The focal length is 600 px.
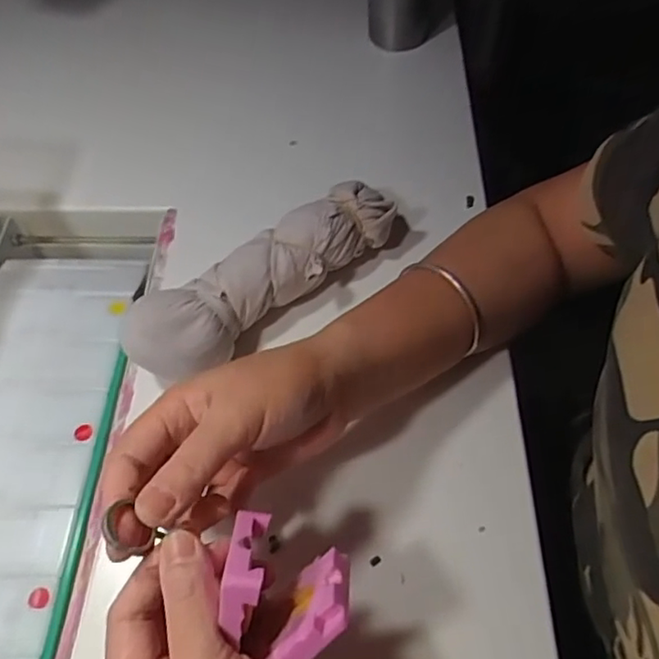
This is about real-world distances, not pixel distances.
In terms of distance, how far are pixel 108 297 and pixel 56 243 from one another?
0.316 ft

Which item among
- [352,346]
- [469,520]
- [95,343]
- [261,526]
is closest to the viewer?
[261,526]

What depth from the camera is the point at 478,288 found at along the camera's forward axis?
36.6 centimetres

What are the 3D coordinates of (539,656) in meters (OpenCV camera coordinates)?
(0.107, 0.167, 0.308)

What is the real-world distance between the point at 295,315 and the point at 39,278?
19.4 cm

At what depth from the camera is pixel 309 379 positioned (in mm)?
291

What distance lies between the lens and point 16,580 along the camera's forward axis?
32.6 cm

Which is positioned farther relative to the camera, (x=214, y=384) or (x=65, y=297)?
(x=65, y=297)

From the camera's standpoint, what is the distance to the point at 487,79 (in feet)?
4.046

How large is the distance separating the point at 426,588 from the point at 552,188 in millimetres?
260

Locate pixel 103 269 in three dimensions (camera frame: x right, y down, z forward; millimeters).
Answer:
(-171, -46, 456)

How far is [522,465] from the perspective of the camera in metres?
0.363

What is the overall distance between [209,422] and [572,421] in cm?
33.6

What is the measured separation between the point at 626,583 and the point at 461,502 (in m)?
0.097

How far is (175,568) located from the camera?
9.58 inches

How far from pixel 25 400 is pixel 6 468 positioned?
0.045 m

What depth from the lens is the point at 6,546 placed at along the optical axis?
33.6 cm

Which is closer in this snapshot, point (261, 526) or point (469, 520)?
point (261, 526)

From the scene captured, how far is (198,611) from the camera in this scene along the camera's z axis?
23.1 cm

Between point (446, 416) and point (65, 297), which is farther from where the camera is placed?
point (65, 297)

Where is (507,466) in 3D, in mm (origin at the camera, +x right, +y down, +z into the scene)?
(108, 83, 364)

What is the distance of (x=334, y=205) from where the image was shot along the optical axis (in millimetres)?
425

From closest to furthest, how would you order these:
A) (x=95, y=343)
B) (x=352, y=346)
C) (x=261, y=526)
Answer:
(x=261, y=526), (x=352, y=346), (x=95, y=343)
